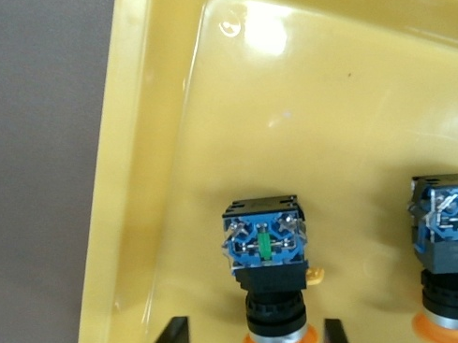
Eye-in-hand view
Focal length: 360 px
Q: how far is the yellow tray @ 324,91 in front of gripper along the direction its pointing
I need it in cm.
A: Estimated 1.9 centimetres.
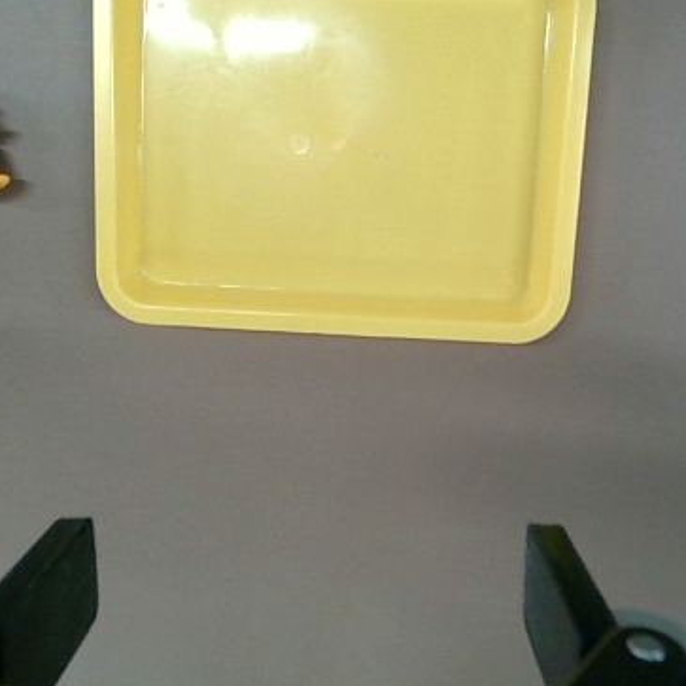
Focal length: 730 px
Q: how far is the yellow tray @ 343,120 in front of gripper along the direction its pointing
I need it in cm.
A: Estimated 37.8 centimetres.
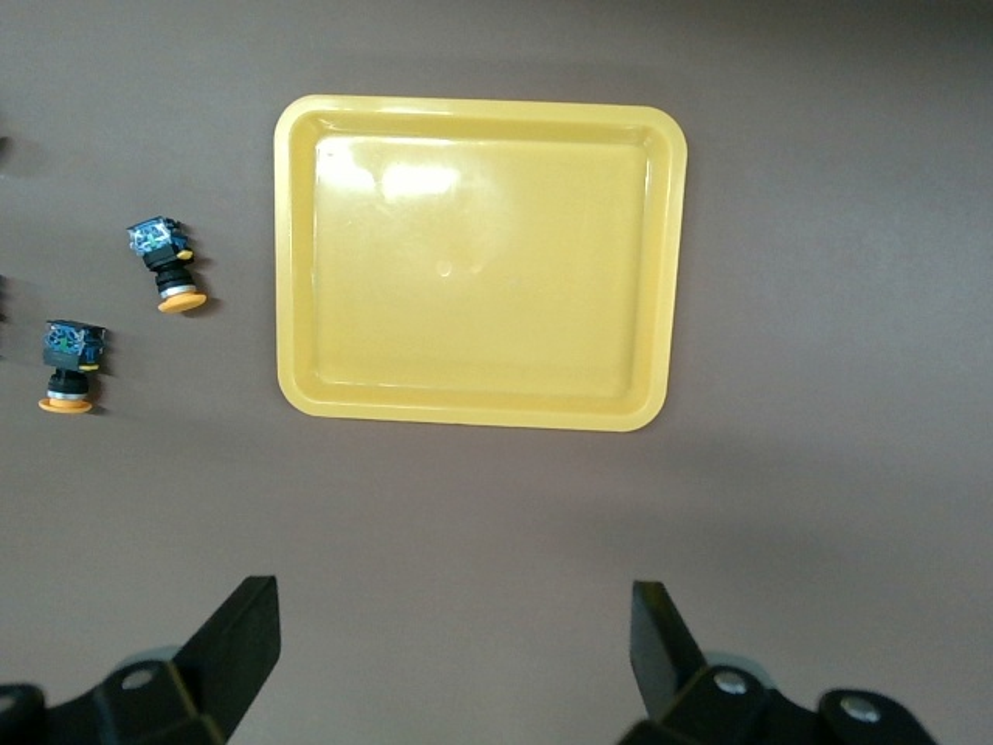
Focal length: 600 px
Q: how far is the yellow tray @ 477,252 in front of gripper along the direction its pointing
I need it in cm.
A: Estimated 37.8 centimetres.
